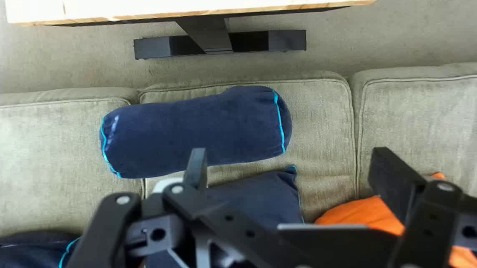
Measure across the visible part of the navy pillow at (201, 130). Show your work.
Actual size ≈ 41.0 cm
Endpoints: (101, 146), (289, 117)
Size in the image = √((289 − 101)² + (146 − 117)²) = 190 px
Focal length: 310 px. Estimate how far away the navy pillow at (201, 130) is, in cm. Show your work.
Depth = focal length × actual size ÷ size in the image = 310 × 41.0 ÷ 190 = 66.9 cm
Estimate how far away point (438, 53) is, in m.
1.206
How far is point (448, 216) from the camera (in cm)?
9.2
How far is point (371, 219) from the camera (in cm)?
70.2
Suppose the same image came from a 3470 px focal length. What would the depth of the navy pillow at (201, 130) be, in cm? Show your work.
Depth = focal length × actual size ÷ size in the image = 3470 × 41.0 ÷ 190 = 748.8 cm
